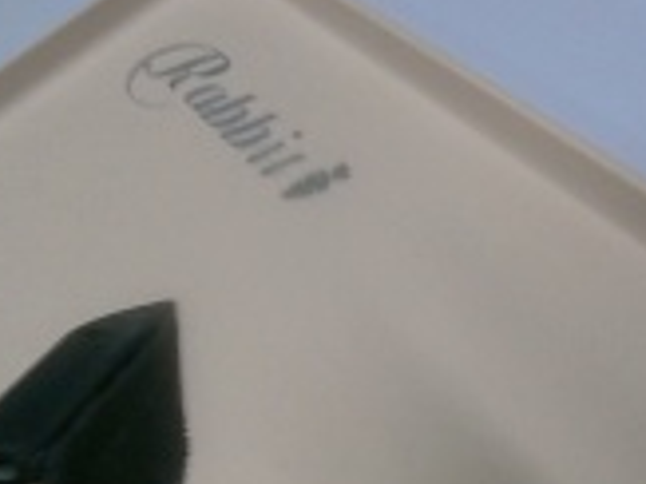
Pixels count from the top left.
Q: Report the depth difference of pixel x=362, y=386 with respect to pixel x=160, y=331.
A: about 106 millimeters
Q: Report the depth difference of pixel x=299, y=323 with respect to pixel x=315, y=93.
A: about -53 millimeters
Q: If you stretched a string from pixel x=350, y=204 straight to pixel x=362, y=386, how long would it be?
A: about 57 millimeters
